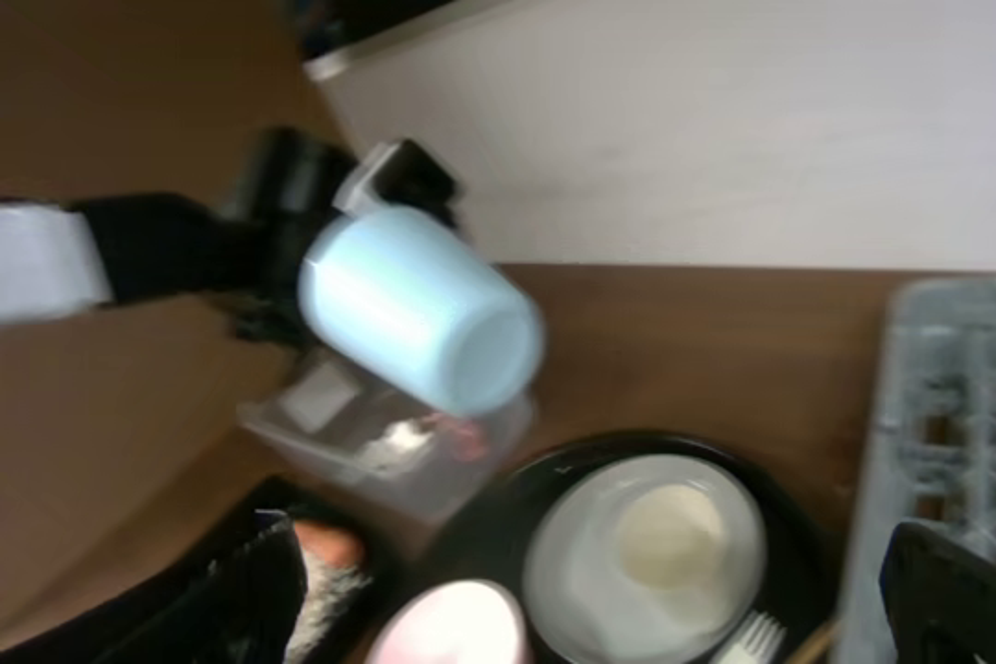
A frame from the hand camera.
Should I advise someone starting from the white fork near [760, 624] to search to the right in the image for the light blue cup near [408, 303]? no
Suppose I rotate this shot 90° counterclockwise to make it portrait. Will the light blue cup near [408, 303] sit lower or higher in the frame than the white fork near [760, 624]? lower
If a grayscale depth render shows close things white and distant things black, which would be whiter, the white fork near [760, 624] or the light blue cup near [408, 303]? the light blue cup
